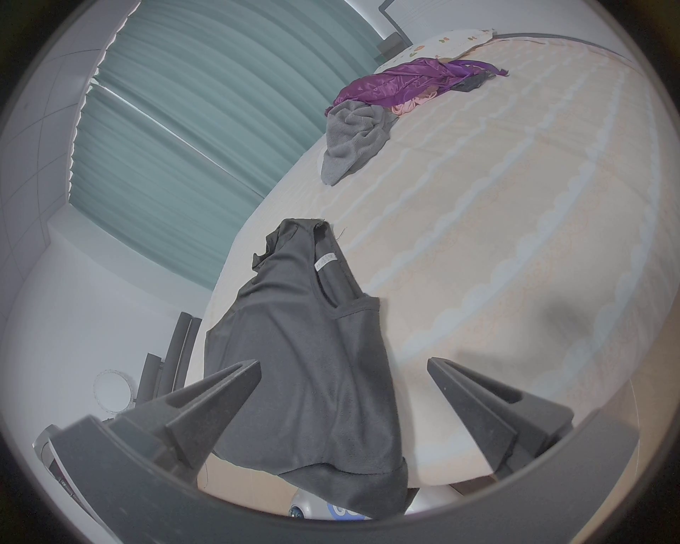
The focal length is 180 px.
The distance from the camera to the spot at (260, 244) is 60.0 cm.
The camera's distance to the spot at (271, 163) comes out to 136.9 cm.
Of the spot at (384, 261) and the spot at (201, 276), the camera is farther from the spot at (201, 276).
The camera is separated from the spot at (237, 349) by 33.4 cm.
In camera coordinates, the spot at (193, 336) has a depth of 180.3 cm.
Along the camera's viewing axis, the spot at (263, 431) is 17.9 cm out.
